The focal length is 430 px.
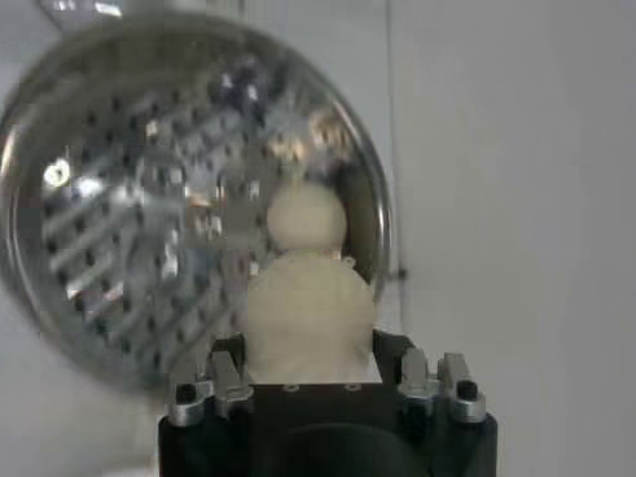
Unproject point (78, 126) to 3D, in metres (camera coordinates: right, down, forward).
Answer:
(-0.196, -0.091, 0.336)

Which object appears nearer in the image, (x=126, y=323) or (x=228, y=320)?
(x=126, y=323)

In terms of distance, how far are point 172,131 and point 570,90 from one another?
1.308 ft

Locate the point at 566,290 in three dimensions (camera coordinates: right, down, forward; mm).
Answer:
(245, 52, 434)

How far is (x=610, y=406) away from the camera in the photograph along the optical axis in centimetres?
38.9

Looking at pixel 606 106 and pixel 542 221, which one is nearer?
pixel 606 106

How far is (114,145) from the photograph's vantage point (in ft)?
1.141

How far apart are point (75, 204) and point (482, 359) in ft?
1.508

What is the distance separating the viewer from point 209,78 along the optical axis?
40.1 cm

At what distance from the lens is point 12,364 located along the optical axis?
0.394 metres

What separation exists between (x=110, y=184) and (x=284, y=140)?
0.170 meters

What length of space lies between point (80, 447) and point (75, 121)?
0.314 m

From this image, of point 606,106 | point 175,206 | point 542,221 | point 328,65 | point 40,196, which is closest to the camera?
point 40,196

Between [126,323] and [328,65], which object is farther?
[328,65]

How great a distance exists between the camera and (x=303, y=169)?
42.9 centimetres

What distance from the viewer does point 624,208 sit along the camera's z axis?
397 millimetres

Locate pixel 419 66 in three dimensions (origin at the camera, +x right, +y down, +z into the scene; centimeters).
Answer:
(15.5, -26.6, 67.5)

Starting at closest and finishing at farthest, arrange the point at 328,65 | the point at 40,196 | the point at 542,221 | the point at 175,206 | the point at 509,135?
the point at 40,196, the point at 175,206, the point at 542,221, the point at 509,135, the point at 328,65

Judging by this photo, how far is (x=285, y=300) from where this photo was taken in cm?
23.4

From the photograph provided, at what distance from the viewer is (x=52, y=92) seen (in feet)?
0.990

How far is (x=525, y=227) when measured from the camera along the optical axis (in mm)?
482

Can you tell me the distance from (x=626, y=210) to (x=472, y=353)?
226 mm

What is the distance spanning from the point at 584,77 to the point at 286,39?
399 mm
